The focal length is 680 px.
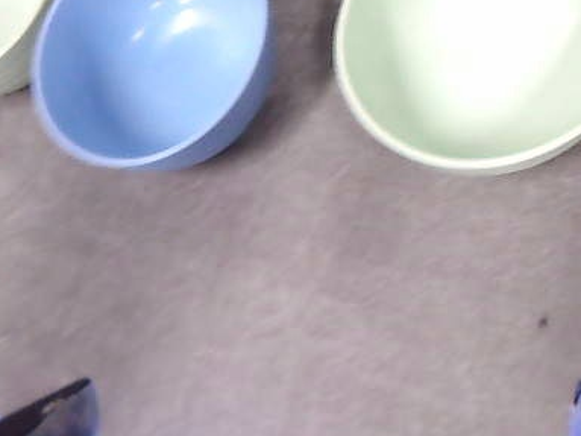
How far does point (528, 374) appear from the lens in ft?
0.997

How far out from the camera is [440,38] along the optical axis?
359 mm

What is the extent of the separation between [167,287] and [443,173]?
0.538 ft

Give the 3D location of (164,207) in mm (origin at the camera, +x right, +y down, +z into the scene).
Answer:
(-72, -6, 402)

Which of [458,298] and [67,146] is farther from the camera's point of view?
[67,146]

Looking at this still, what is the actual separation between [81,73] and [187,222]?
0.104 m

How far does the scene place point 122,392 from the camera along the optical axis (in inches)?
14.82

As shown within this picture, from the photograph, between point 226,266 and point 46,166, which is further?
point 46,166

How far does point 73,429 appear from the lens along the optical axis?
0.098 metres

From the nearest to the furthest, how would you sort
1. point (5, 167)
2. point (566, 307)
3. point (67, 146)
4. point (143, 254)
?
1. point (566, 307)
2. point (67, 146)
3. point (143, 254)
4. point (5, 167)

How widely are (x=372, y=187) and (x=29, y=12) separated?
269 millimetres

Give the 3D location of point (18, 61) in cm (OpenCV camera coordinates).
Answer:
(-15.8, -9.1, 42.1)

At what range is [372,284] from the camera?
1.128 feet

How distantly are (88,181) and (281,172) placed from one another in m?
0.125

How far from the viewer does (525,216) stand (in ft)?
1.070

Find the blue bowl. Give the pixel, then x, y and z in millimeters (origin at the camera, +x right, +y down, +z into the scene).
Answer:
(153,43), at (-81, -104, 426)

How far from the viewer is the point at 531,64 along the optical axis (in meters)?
0.342

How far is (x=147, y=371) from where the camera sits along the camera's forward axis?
375 mm
